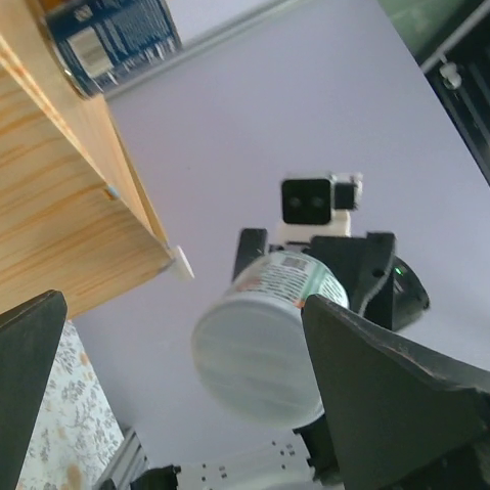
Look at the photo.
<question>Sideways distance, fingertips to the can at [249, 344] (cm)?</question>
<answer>Approximately 3.0 cm right.</answer>
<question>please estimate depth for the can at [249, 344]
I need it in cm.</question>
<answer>About 17.1 cm from the camera.</answer>
